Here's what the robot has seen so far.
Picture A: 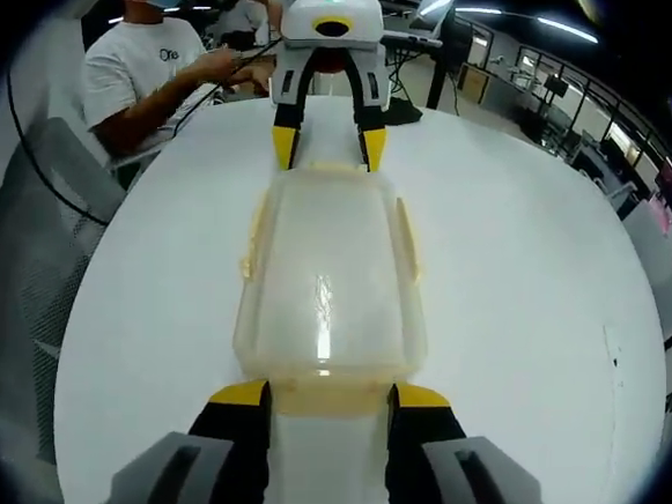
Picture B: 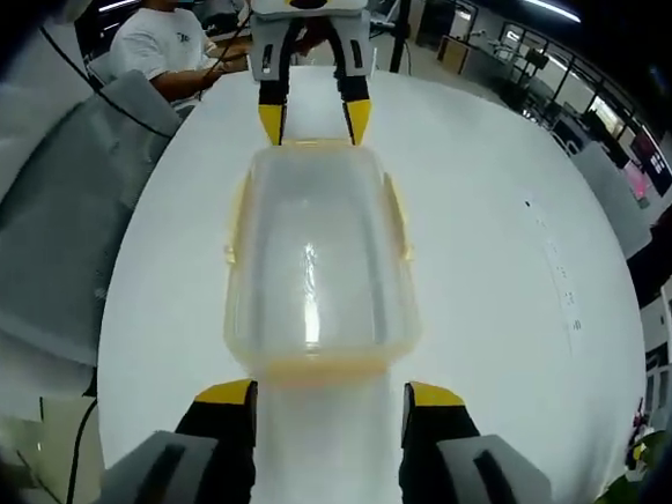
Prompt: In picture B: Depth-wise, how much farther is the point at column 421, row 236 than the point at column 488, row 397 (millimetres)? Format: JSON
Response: {"value_mm": 82}

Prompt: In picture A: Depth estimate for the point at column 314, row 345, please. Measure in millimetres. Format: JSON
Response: {"value_mm": 124}

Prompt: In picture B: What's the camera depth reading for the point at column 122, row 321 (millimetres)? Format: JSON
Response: {"value_mm": 167}

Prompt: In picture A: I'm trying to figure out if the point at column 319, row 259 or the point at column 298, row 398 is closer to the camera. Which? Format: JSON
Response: {"value": "point at column 298, row 398"}

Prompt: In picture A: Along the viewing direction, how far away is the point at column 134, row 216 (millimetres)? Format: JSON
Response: {"value_mm": 189}

